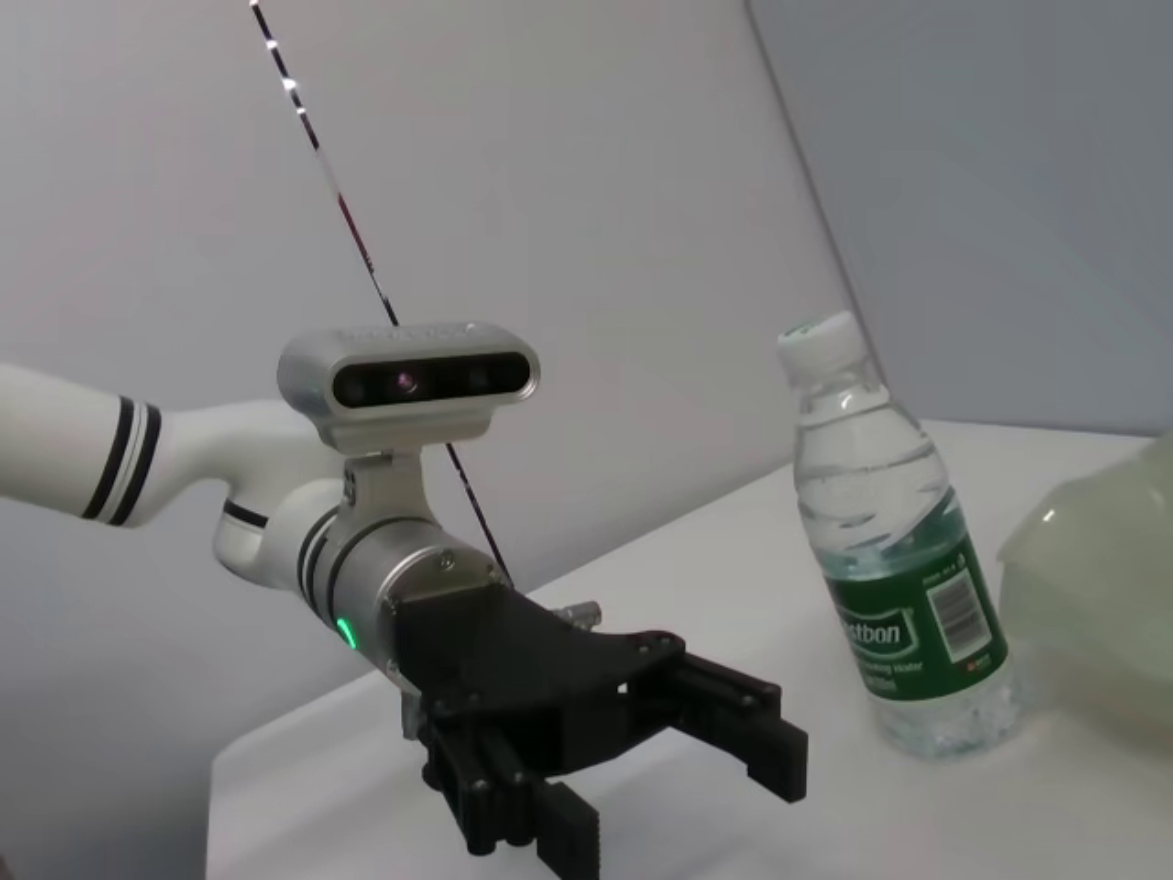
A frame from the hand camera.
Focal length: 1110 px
For the bottle cap, the width is 22 mm.
The overall length of the bottle cap works out to 31 mm.
Looking through the camera, the bottle cap is about 419 mm away.
